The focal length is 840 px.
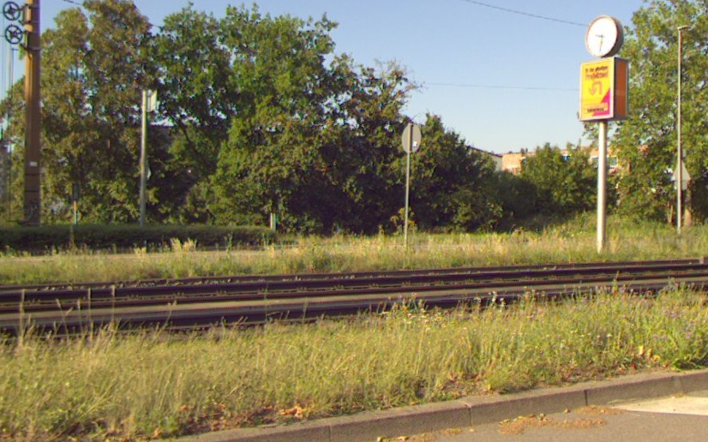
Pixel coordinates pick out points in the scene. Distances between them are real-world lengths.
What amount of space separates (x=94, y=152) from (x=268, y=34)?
1050 cm

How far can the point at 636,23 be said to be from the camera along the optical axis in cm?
4701

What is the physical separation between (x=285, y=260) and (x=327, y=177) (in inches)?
1121

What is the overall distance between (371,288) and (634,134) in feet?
127

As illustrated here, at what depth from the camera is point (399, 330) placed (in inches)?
260

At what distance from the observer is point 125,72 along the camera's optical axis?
40.1 metres

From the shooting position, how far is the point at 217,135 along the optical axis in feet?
144

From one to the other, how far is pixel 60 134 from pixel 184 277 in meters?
29.1

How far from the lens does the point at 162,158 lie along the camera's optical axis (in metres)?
42.8

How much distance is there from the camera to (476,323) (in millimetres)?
7625

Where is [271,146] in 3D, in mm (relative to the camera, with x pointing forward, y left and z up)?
(41925, 4149, 3608)

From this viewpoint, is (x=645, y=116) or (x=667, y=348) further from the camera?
(x=645, y=116)

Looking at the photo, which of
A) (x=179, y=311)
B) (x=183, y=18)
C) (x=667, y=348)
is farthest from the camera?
(x=183, y=18)

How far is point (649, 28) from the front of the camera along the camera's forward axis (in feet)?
158

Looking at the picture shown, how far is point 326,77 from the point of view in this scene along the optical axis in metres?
45.6

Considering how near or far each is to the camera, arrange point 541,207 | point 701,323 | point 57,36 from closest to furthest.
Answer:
1. point 701,323
2. point 57,36
3. point 541,207

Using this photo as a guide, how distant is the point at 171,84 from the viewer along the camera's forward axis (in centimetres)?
4452

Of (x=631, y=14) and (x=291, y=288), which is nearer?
(x=291, y=288)

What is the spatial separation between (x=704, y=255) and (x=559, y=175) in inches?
1325

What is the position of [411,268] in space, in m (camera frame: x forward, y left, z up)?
(15.44, -1.05, -0.83)

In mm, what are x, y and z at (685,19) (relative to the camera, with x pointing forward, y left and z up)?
(45638, -18015, 10586)

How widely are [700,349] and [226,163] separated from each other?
115 feet

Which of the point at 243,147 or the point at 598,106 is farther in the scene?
the point at 243,147
